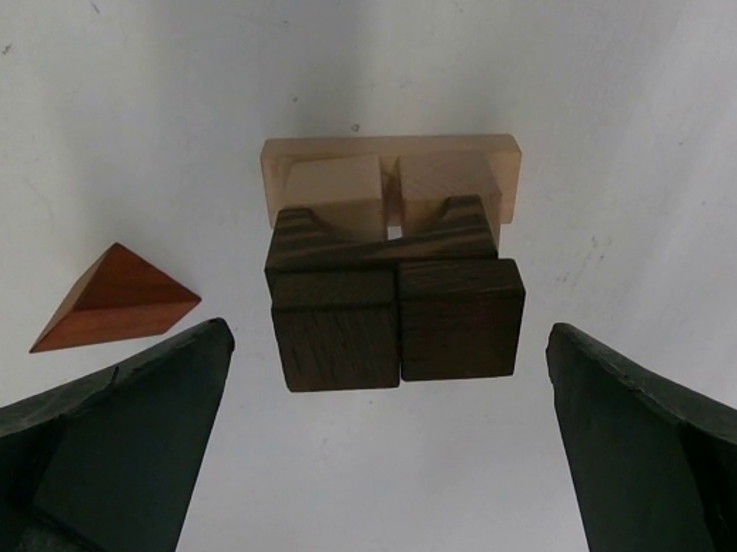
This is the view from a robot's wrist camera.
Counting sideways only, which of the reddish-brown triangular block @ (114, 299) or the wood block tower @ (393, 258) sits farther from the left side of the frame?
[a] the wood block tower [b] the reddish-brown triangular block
[a] the wood block tower

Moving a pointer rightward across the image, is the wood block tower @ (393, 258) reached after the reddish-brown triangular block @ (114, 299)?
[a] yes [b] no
[a] yes

